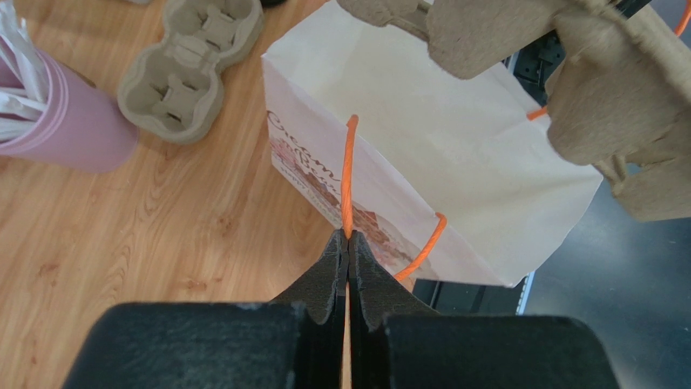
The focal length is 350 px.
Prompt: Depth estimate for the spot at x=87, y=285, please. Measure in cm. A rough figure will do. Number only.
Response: 45

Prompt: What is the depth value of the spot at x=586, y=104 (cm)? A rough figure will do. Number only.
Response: 12

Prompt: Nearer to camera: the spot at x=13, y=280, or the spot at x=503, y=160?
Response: spot at x=503, y=160

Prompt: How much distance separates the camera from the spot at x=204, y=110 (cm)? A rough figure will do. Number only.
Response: 41

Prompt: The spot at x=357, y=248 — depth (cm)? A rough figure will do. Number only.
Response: 12

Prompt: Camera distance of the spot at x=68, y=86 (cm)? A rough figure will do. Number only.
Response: 33

